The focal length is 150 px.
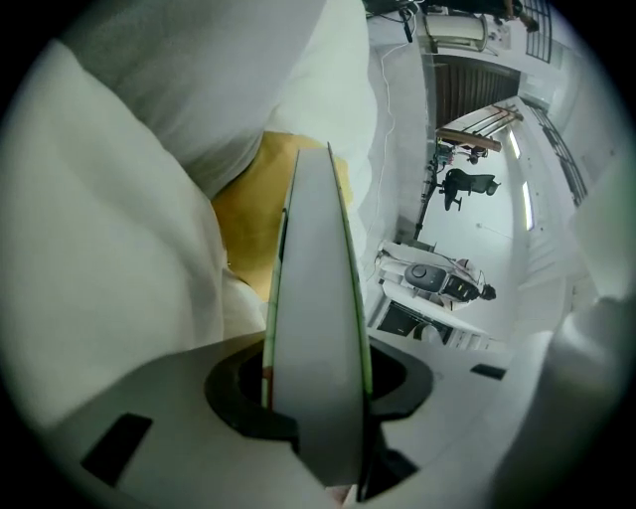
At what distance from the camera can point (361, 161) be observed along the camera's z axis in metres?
0.389

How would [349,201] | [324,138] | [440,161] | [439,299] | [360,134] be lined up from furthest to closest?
[440,161] → [439,299] → [349,201] → [360,134] → [324,138]

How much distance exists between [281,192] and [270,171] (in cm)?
3.7

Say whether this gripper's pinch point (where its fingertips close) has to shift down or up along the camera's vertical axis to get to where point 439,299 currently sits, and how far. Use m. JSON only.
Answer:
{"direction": "down", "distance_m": 0.810}

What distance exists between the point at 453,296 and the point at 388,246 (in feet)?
3.433

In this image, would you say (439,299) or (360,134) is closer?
(360,134)

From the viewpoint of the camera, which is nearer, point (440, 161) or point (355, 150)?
point (355, 150)

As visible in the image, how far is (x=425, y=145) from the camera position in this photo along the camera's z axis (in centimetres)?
107.4

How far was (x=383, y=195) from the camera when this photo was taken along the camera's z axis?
1.397 m

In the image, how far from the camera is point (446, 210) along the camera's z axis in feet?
6.647

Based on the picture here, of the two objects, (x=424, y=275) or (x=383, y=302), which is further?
(x=383, y=302)

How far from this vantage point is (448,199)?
6.145 ft

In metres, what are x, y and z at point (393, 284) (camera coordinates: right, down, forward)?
(1.459, 0.585, 2.677)

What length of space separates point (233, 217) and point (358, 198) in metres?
0.448

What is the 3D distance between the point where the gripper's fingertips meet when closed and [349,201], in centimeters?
39.9

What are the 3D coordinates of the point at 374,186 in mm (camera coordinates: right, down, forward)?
(483, -579, 1163)

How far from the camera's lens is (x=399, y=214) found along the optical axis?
2340mm

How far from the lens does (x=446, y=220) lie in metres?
2.731

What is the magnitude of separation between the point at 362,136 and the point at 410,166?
1590 millimetres

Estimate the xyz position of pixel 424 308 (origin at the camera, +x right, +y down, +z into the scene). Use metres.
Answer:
(2.239, 1.130, 2.631)

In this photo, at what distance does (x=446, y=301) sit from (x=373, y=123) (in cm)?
326.5

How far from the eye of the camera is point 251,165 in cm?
18.7

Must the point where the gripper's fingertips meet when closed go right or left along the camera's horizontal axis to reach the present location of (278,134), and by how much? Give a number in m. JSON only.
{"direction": "left", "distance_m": 0.069}

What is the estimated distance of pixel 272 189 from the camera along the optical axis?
21.6 cm

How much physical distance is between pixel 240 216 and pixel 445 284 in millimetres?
2028

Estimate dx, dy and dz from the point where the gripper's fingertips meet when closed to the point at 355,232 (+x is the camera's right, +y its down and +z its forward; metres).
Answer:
(0.141, -0.141, 0.462)

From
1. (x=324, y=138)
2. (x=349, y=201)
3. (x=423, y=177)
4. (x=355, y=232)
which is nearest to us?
(x=324, y=138)
